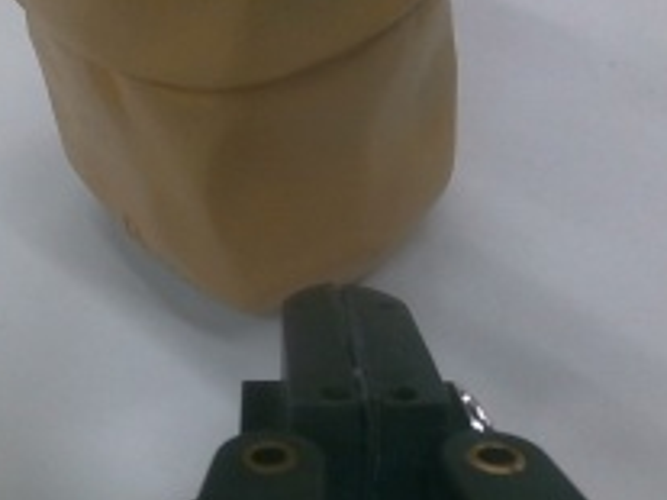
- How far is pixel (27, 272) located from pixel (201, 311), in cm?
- Around 4.2 cm.
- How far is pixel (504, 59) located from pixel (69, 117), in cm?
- Around 11.5 cm.
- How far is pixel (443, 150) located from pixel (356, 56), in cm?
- Around 3.8 cm.
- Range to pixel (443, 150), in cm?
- Estimated at 13.8 cm.
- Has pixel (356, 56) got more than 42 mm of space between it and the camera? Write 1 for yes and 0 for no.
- 1
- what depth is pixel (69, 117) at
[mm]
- 130 mm or so.
